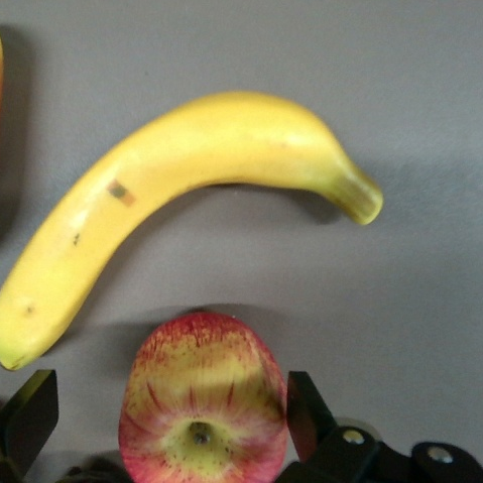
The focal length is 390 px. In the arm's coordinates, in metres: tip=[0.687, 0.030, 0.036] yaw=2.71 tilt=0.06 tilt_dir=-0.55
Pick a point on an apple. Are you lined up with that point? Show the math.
Apple: at (204, 416)
Where the gripper would land: (172, 393)
Error right in the picture ≈ 0.015 m
Error up in the picture ≈ 0.003 m
Picture right, in the arm's axes = (cos(yaw), sin(yaw)) = (cos(2.71), sin(2.71)) = (-0.908, 0.418)
Picture up, in the arm's axes = (-sin(yaw), cos(yaw)) = (-0.418, -0.908)
Move = error right · picture right + error up · picture up = 0.015 · (-0.908, 0.418) + 0.003 · (-0.418, -0.908) = (-0.015, 0.004) m
New position = tip + move = (0.687, 0.030) + (-0.015, 0.004) = (0.672, 0.034) m
Distance to move = √((-0.015)² + 0.004²) = 0.016 m
Lined up (within 0.02 m)? 0.016 < 0.02, so yes
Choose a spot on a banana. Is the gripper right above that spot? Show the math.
Banana: at (228, 137)
Where the gripper would land: (172, 393)
Error right in the picture ≈ 0.026 m
Error up in the picture ≈ 0.104 m
Picture right, in the arm's axes = (cos(yaw), sin(yaw)) = (cos(2.71), sin(2.71)) = (-0.908, 0.418)
Picture up, in the arm's axes = (-sin(yaw), cos(yaw)) = (-0.418, -0.908)
Move = error right · picture right + error up · picture up = 0.026 · (-0.908, 0.418) + 0.104 · (-0.418, -0.908) = (-0.067, -0.084) m
New position = tip + move = (0.687, 0.030) + (-0.067, -0.084) = (0.620, -0.054) m
Distance to move = √((-0.067)² + (-0.084)²) = 0.107 m
Lined up (within 0.02 m)? 0.107 ≥ 0.02, so no
